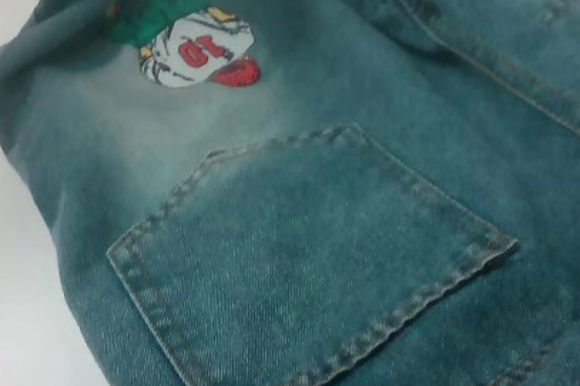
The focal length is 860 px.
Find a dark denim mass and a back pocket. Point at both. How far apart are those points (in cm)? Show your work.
Dark denim mass: pixel (385, 181), depth ~ 34.6 cm
Back pocket: pixel (295, 252), depth ~ 33.1 cm
Gap across the image ~ 4.6 cm
Depth gap = 34.6 - 33.1 = 1.5 cm
Total distance = sqrt(gap across the image**2 + depth gap**2) = sqrt(4.6**2 + 1.5**2) = 4.8 cm
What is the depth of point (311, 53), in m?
0.42
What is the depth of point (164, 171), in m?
0.39
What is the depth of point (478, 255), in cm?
30.5
